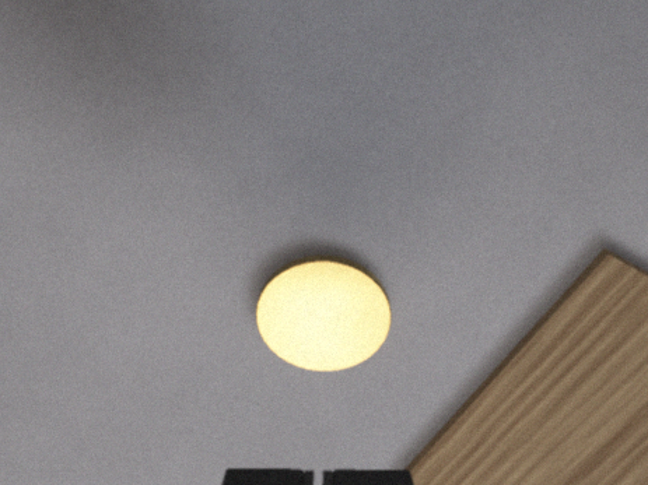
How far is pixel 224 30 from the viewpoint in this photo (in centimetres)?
9.4

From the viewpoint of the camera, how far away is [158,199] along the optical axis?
0.106 meters

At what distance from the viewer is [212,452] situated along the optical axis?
13.2 cm

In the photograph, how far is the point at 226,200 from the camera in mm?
106

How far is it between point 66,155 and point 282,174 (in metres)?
0.031

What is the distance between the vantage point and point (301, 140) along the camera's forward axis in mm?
101

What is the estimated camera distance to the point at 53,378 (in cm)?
12.4

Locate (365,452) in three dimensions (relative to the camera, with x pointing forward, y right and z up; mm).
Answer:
(131, 8, -38)

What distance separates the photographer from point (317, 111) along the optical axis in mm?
99

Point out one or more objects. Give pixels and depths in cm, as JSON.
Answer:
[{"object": "coin", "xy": [324, 312], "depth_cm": 11.3}]

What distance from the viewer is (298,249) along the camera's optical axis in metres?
0.110

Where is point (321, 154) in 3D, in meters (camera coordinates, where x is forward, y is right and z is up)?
(0.102, 0.000, 0.012)
